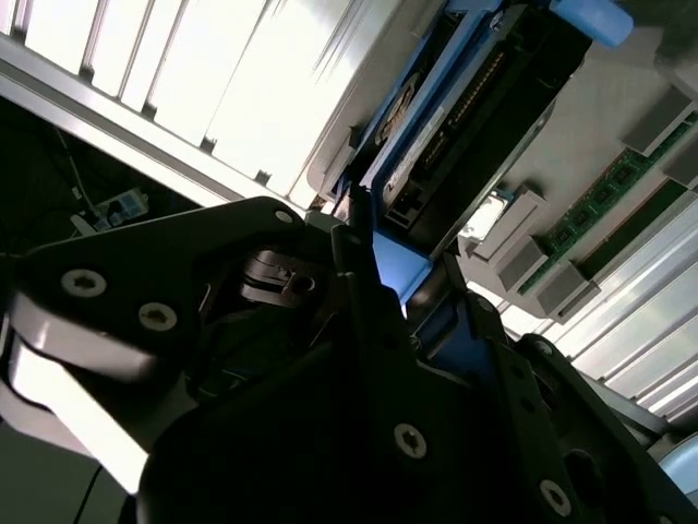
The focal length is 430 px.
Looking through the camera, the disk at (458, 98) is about 130 millimeters away.
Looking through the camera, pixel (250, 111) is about 260 millimeters away.
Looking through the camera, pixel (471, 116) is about 129 millimeters away.
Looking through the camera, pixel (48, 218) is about 1193 millimeters away.
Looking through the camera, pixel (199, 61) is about 247 millimeters away.
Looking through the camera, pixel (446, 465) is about 70 millimeters away.
